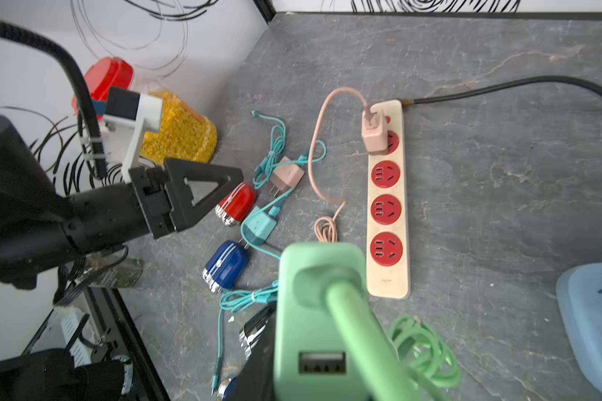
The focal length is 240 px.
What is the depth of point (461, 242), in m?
0.27
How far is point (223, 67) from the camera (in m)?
0.64
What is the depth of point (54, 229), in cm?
20.0
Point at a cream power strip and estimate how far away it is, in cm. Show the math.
Pixel: (386, 184)
Endpoints: (367, 200), (406, 199)
Size in pixels = sqrt((406 - 367)^2 + (200 - 199)^2) = 39 px
Physical size: about 4.7 cm
Distance from the camera = focal length * physical size / size in pixels = 240 * 4.7 / 39 = 28.9 cm
